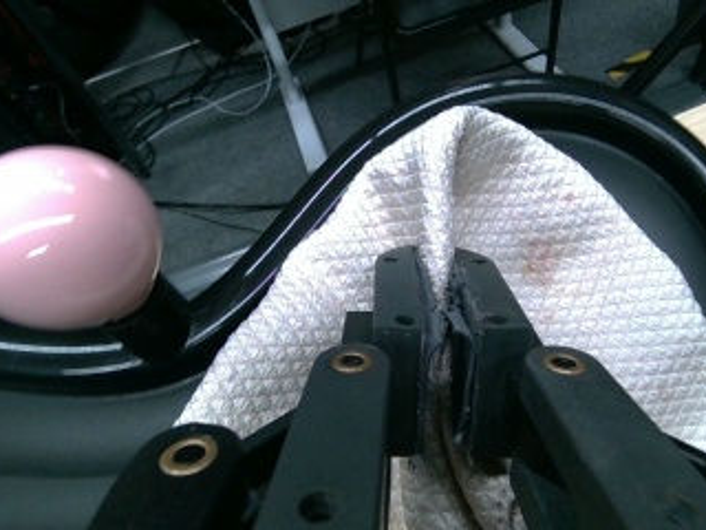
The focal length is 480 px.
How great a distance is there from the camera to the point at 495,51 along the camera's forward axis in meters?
1.52

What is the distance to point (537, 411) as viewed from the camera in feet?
0.21

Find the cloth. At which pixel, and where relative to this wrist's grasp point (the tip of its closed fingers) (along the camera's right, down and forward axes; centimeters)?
(605, 274), offset (3.9, -0.5, -0.8)

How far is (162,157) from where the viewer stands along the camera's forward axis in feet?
5.32

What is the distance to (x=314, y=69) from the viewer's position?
1.71 m

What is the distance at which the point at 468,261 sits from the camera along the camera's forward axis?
10.2cm

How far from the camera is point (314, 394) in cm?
6.5

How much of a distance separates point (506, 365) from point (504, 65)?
159.1 centimetres

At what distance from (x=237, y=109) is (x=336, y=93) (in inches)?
13.99

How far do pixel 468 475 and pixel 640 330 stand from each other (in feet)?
0.16

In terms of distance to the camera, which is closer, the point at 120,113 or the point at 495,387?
the point at 495,387

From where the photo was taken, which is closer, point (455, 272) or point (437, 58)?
point (455, 272)

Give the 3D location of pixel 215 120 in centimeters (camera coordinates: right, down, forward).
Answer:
(-46.8, -49.5, 167.6)

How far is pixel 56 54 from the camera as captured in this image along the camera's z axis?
109.0cm

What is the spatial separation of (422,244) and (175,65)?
6.792ft

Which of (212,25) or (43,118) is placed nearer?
(43,118)

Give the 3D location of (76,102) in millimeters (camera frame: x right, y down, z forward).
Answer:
(-884, -521, 1597)

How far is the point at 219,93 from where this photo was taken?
176.3cm

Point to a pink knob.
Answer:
[54,237]
